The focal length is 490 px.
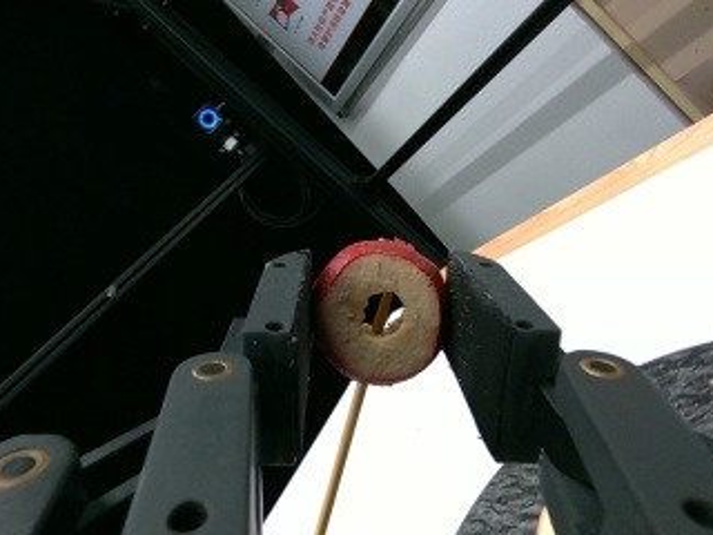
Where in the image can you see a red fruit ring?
[362,335]

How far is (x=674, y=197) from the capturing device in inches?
12.07

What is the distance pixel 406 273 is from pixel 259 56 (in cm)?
160.2

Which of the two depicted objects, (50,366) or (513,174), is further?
(513,174)

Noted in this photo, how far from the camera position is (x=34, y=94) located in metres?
1.261

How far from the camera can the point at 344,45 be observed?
1.555 m

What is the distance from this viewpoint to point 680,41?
1195mm

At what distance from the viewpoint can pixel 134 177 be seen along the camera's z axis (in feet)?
4.403

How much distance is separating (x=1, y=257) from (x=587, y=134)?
1566mm

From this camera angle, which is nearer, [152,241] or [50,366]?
[50,366]

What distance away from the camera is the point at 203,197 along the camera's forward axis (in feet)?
4.707

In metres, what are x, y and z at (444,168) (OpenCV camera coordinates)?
(0.302, -0.343, 1.679)

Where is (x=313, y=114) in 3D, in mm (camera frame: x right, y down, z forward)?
(-143, -499, 1575)

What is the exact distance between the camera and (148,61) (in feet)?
4.813

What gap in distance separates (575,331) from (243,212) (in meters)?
1.296

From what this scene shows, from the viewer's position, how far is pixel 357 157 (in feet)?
5.253

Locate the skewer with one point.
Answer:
[344, 444]

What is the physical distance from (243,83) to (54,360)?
3.057 ft

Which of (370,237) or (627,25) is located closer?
(627,25)
